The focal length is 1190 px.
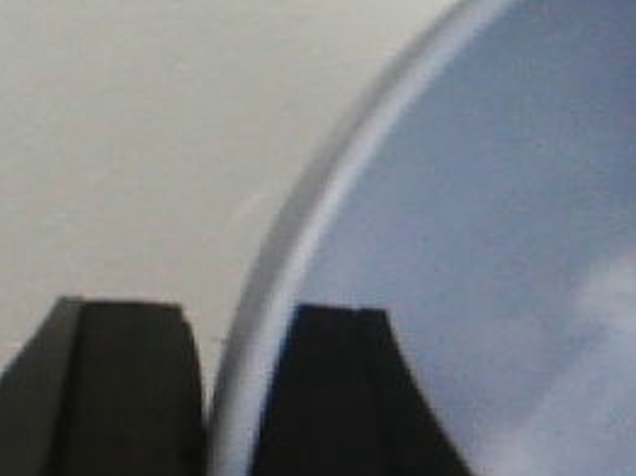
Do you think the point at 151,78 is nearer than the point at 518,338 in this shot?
No

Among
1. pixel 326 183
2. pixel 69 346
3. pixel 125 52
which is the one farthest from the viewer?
pixel 125 52

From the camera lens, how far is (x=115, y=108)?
26.5cm

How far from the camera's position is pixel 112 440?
0.310ft

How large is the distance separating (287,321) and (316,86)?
161 millimetres

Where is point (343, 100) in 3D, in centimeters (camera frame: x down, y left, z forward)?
(-3.1, -0.6, 27.0)

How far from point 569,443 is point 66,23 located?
155mm

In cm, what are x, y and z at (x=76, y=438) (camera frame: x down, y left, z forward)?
(1.6, 1.9, 9.4)

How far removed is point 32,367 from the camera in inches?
3.98

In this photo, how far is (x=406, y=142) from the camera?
0.141 metres

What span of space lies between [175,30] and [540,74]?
0.140 meters

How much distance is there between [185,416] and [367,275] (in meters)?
0.051

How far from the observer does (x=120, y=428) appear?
3.78 inches

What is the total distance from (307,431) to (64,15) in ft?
0.617

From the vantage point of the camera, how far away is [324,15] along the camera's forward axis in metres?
0.271

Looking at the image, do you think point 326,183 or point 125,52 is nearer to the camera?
point 326,183

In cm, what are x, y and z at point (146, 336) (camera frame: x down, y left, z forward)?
(0.9, 1.6, 11.1)

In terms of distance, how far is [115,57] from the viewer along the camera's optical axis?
266 millimetres

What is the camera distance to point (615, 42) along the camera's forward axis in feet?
0.471

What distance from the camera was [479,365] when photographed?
15.7 centimetres

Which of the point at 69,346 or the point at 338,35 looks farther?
the point at 338,35

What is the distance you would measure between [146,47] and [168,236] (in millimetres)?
43

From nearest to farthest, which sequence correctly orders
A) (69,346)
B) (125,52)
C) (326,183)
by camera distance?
(69,346) < (326,183) < (125,52)
